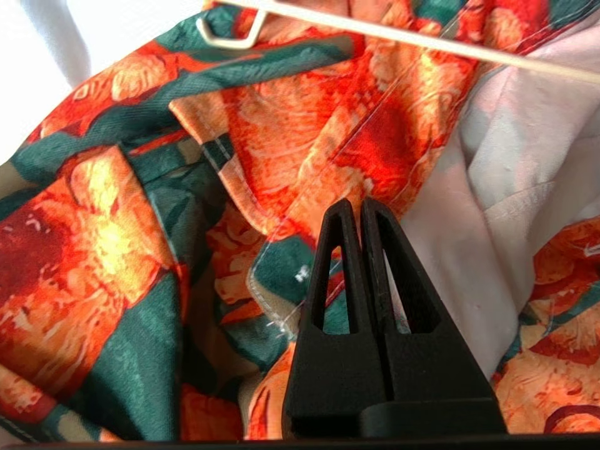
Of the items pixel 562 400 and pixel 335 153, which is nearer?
pixel 335 153

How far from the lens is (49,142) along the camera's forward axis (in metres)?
0.15

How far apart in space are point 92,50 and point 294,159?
0.285 ft

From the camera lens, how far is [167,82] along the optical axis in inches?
6.11

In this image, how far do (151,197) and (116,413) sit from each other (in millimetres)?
73

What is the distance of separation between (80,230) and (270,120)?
0.08 m

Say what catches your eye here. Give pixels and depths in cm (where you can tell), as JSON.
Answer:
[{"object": "shirt", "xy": [127, 250], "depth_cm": 14.0}, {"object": "hanger wire", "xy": [482, 52]}]

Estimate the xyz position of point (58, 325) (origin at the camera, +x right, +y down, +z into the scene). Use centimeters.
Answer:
(-8.1, 3.4, 13.9)

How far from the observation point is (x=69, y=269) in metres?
0.14

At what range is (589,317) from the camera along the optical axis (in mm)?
184

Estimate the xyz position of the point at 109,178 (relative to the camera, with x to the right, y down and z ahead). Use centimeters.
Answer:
(-6.6, -1.6, 14.3)

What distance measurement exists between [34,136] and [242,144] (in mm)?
74

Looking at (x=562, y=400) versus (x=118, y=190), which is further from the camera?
(x=562, y=400)

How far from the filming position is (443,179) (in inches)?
6.22

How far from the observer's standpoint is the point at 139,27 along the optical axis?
15.9 cm

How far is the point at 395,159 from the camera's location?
0.15m

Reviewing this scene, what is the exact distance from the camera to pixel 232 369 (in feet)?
0.52
